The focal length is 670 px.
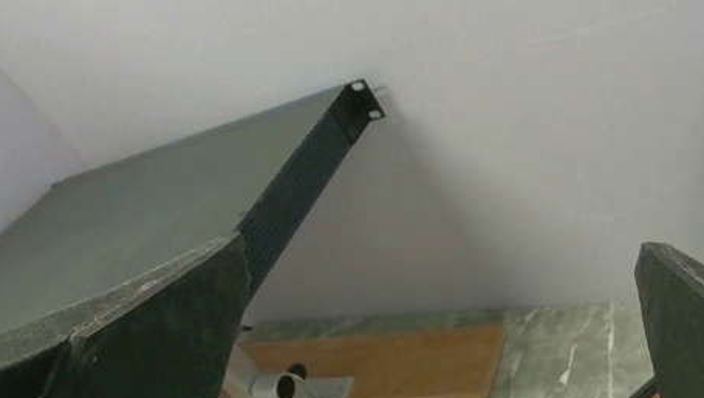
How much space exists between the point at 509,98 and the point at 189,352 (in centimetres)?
48.3

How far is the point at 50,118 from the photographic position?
89.1 centimetres

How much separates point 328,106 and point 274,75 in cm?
9.9

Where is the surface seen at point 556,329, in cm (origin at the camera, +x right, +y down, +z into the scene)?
(21.3, 13.6, 68.0)

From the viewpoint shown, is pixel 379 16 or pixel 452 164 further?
pixel 452 164

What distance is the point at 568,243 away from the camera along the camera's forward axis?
25.40 inches

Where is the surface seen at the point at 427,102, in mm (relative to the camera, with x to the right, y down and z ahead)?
(71, -88, 609)

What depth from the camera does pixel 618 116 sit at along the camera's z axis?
528mm

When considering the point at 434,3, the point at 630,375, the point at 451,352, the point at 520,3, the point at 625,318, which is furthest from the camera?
the point at 451,352

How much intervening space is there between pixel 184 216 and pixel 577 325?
1.290 feet

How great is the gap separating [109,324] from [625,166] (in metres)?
0.531

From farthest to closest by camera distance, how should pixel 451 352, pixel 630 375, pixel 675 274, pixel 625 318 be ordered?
1. pixel 451 352
2. pixel 625 318
3. pixel 630 375
4. pixel 675 274

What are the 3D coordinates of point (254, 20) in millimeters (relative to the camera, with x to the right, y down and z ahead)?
(-87, -165, 636)

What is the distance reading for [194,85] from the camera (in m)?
0.731

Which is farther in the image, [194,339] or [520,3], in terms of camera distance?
[520,3]

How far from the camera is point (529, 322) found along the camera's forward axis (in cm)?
70.6

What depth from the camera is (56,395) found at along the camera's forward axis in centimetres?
8.9

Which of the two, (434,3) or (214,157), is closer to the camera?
(434,3)

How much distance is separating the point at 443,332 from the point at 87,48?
0.495 m

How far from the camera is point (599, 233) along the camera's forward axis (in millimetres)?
617

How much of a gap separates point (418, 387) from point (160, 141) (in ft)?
1.344

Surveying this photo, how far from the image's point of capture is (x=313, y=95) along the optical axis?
65.1 centimetres

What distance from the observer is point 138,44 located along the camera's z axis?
731 mm
